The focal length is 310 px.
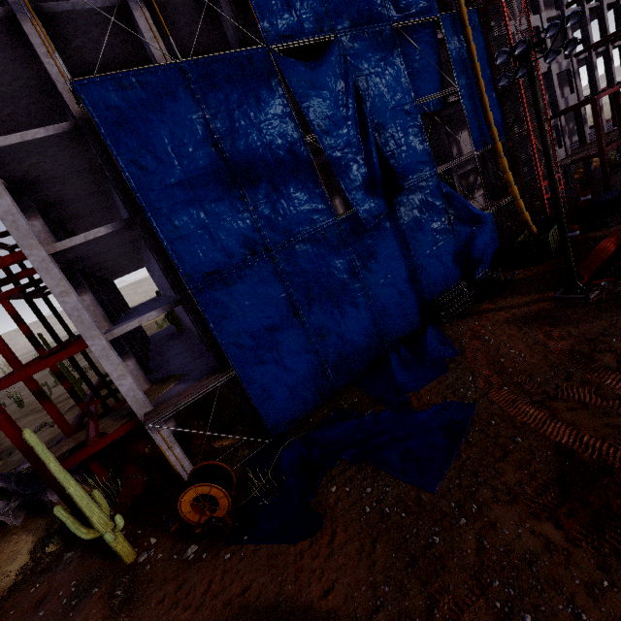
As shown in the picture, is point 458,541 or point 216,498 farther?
point 216,498

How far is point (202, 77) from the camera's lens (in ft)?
41.1

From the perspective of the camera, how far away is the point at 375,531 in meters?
8.94

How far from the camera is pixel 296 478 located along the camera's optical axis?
1191 cm

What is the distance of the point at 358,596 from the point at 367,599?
234 millimetres

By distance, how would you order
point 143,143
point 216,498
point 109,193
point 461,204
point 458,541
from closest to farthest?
point 458,541
point 216,498
point 143,143
point 461,204
point 109,193

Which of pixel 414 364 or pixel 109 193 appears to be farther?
pixel 109 193

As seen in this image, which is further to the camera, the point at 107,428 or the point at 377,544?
the point at 107,428

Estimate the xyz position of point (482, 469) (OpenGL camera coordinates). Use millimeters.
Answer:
(5135, -4730, -9258)

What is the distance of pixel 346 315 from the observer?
1636 cm

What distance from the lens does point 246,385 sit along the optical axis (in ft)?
46.1

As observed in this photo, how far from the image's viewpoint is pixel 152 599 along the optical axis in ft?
32.4

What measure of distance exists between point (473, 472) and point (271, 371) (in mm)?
8754

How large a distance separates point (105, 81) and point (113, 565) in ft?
58.6

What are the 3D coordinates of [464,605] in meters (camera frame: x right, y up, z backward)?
(3.32, -6.37, -6.70)

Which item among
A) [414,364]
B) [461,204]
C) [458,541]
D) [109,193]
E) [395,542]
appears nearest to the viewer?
[458,541]

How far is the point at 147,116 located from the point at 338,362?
13.4 m

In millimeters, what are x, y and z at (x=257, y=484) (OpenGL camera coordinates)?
(-2132, -7020, -12516)

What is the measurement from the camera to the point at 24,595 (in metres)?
12.5

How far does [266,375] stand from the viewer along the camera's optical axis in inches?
569

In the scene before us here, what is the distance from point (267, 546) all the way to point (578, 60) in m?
47.7

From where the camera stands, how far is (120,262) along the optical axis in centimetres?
2398

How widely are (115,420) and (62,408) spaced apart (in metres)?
49.5
